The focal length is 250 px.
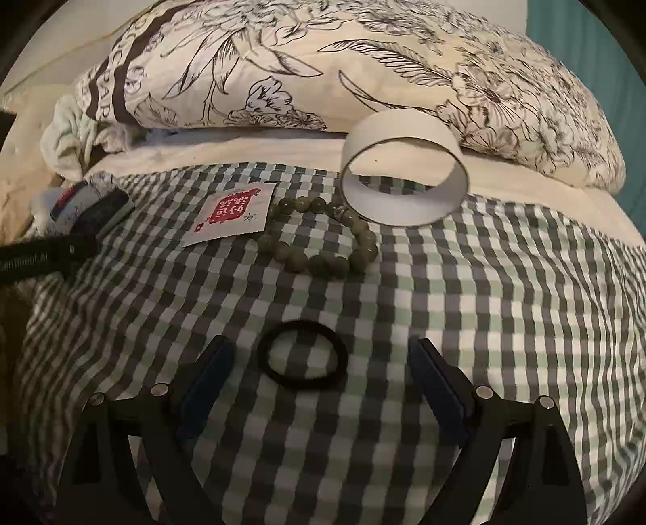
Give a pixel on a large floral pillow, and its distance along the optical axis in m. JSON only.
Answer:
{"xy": [343, 65], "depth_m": 0.171}

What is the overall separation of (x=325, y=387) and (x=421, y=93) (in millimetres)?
250

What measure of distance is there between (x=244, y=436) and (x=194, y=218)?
0.509 ft

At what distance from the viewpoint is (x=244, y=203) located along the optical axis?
0.163 meters

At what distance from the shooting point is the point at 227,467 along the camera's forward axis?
7.5 centimetres

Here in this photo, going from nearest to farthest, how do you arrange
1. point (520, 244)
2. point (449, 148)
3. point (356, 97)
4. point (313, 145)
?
point (449, 148)
point (520, 244)
point (356, 97)
point (313, 145)

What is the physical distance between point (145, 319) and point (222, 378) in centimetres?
7.2

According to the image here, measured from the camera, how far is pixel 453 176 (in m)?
0.139

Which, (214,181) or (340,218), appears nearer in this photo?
(340,218)

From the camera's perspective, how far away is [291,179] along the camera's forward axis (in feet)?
0.639

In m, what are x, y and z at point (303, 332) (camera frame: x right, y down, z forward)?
(-0.009, 0.029, 0.117)

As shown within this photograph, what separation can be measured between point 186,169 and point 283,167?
107mm

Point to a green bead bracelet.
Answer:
[319,242]

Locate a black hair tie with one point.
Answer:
(302, 361)

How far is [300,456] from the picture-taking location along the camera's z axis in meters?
0.081

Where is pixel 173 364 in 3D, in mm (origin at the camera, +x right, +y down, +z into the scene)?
(-77, 48, 105)

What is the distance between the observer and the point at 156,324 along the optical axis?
0.119 m

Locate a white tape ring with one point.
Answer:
[404, 178]

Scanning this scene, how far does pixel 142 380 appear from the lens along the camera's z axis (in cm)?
9.7

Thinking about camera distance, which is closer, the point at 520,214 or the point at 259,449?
the point at 259,449

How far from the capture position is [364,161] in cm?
21.8
